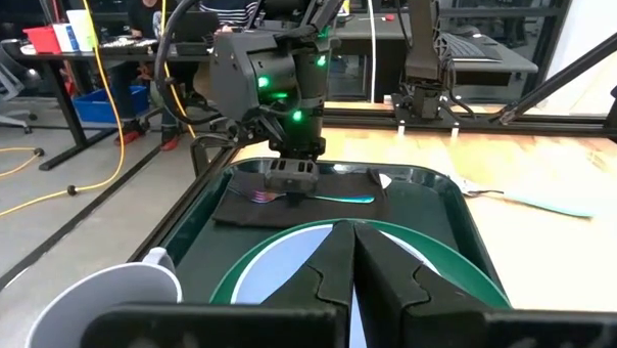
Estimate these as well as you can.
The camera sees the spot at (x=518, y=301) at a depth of 32.3 centimetres.
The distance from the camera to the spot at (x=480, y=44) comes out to 109.2 centimetres.
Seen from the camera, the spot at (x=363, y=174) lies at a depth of 51.5 centimetres.
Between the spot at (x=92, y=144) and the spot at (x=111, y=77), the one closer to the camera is the spot at (x=111, y=77).
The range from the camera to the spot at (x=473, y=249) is 36.2 centimetres.
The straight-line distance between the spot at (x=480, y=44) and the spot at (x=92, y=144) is 276.4 centimetres.
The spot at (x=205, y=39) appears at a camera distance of 189.2 centimetres.
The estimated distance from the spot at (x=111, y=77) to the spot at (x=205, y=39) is 76.8 centimetres.
